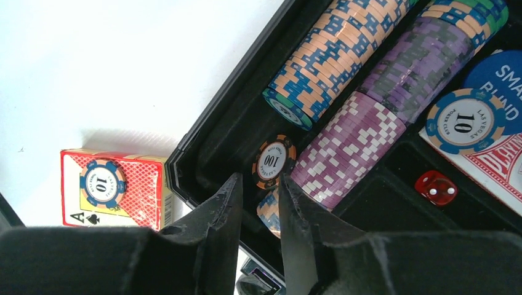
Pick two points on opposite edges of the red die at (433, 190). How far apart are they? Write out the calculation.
True span ≈ 1.8 cm
Opposite edges: (428, 199), (445, 176)
Apparent span = sqrt((445 - 428)^2 + (199 - 176)^2) = 29 px
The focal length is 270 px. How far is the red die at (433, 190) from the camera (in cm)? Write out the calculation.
Depth = focal length * true span / apparent span = 270 * 1.8 / 29 = 16.8 cm
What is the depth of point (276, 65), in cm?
16.7
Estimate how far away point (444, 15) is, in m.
0.140
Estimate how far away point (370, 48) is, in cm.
15.3
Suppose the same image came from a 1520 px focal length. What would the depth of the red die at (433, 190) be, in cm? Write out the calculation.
Depth = focal length * true span / apparent span = 1520 * 1.8 / 29 = 94.3 cm
